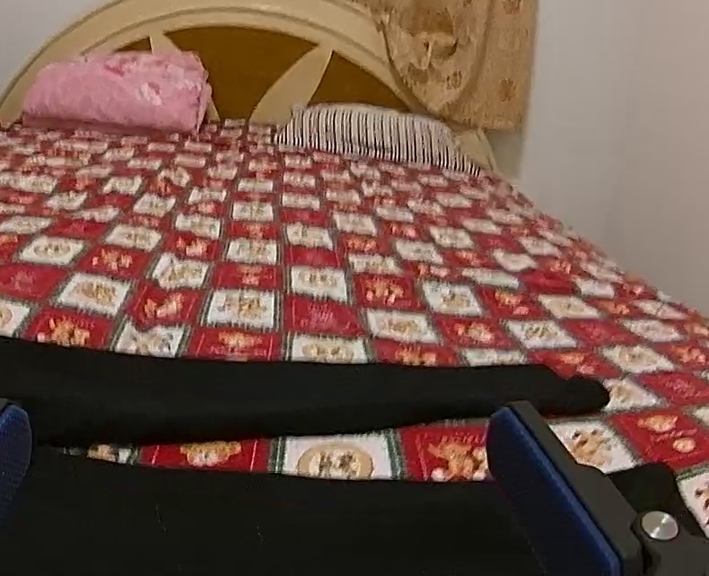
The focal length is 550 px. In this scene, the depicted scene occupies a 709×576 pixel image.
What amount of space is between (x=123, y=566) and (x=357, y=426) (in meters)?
0.197

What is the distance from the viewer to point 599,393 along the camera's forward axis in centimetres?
43.9

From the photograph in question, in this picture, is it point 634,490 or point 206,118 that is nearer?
point 634,490

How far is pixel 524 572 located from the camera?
0.272 meters

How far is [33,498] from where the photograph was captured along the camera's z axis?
0.288 m

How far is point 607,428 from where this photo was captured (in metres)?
0.410

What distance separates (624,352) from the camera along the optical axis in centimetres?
61.2

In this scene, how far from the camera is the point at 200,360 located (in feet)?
1.523

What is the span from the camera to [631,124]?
2.004 meters

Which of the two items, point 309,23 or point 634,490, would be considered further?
point 309,23

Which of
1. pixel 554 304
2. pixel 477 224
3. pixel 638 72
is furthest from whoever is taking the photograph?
pixel 638 72

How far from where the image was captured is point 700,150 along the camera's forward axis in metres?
1.609

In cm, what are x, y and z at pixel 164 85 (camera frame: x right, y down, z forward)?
(-56.1, -61.1, 150.9)

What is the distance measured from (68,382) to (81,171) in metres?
0.811

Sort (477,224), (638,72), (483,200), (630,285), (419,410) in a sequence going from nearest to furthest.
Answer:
1. (419,410)
2. (630,285)
3. (477,224)
4. (483,200)
5. (638,72)

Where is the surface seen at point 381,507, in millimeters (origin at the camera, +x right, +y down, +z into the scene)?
(20, 134, 319)

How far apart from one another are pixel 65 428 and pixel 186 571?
6.22 inches

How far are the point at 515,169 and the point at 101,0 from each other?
1719mm

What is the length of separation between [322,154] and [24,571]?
1374 millimetres

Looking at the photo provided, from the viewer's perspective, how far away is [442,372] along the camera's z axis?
1.591ft

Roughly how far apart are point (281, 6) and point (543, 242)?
128.3cm

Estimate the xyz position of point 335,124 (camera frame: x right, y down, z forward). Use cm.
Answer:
(-5.2, -50.1, 164.3)

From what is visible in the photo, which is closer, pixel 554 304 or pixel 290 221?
pixel 554 304
